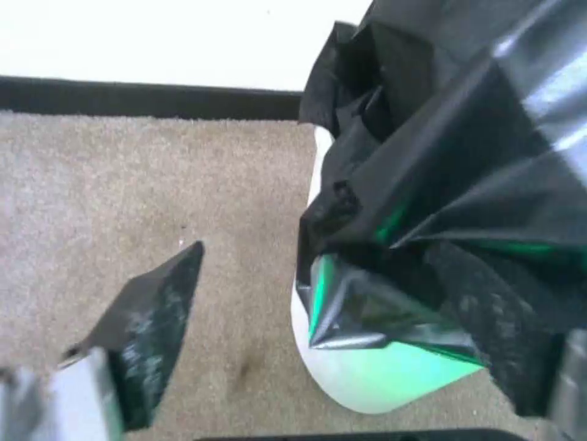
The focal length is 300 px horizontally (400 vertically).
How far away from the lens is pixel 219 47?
20.40 inches

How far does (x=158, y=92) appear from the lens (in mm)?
535

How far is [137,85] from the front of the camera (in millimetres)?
526

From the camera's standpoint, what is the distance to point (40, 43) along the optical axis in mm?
462

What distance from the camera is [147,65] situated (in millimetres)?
517

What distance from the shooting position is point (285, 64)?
560 mm

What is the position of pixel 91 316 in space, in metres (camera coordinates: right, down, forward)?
(-0.245, 0.086, 0.353)

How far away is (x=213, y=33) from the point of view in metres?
0.500

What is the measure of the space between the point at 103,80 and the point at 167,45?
0.126 meters

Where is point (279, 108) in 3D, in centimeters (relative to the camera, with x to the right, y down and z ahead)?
(-2.8, -17.4, 60.0)

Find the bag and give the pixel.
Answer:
[452, 184]

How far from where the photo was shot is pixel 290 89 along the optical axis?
1.972ft

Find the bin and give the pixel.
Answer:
(367, 386)
